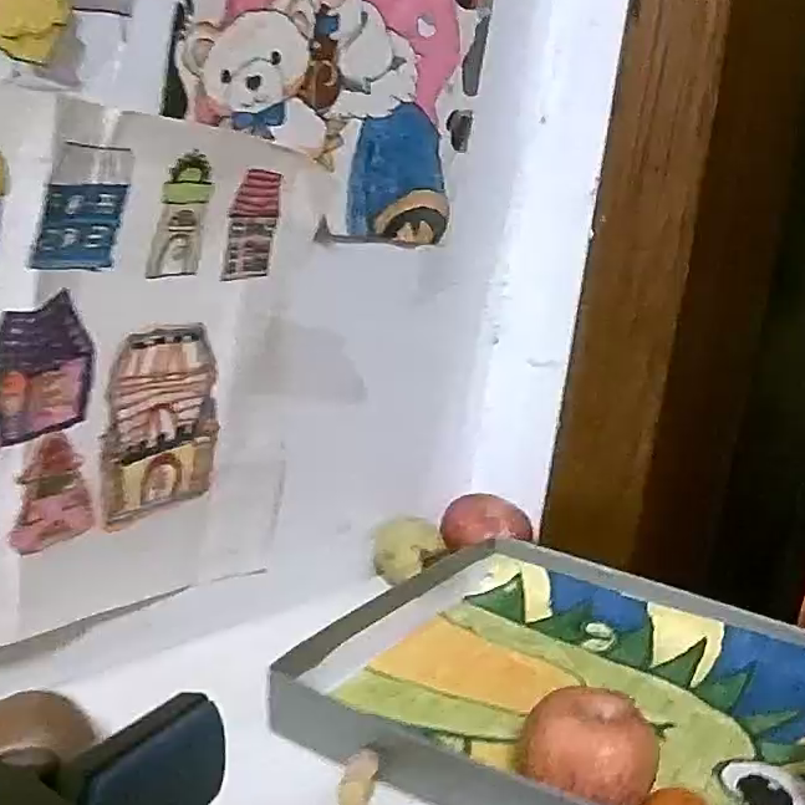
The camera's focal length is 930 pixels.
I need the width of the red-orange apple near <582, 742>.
Roughly 6.2 centimetres.
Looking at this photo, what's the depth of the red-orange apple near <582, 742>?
38.8 centimetres, roughly.
